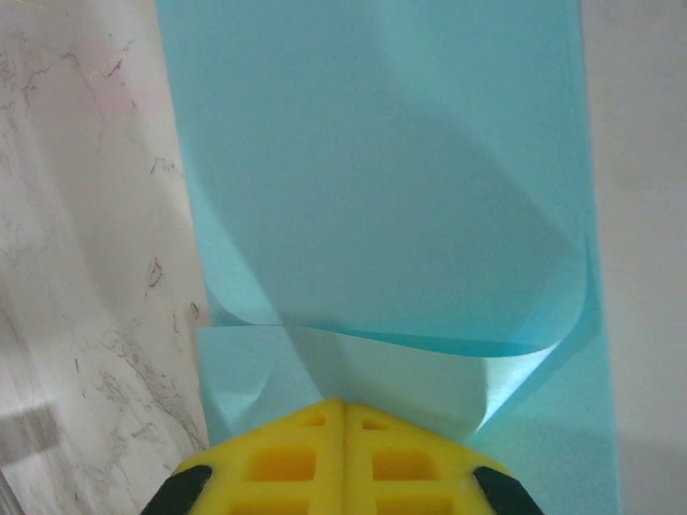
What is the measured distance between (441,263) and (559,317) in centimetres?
2.0

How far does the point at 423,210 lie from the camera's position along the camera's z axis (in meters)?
0.07

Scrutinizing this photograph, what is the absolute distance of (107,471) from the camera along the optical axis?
0.703 feet

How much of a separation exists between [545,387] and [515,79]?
47 millimetres

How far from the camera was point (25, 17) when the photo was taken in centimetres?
19.2

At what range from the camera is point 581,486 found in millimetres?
64

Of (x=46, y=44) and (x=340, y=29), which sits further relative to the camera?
(x=46, y=44)

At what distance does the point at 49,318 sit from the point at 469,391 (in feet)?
0.84

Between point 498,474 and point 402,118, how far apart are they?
59 mm

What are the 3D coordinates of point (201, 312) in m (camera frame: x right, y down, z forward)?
(-0.043, 0.016, 0.129)

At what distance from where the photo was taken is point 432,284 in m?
0.07

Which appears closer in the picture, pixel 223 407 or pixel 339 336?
pixel 339 336

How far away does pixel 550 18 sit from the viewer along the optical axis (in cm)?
5.7

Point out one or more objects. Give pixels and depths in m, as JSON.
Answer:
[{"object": "sheet", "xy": [365, 182], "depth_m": 0.082}]

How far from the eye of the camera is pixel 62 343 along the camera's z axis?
23.2cm

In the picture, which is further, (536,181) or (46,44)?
(46,44)

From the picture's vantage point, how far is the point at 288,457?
7.2 centimetres

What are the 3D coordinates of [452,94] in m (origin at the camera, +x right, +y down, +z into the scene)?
(0.018, -0.027, 0.068)
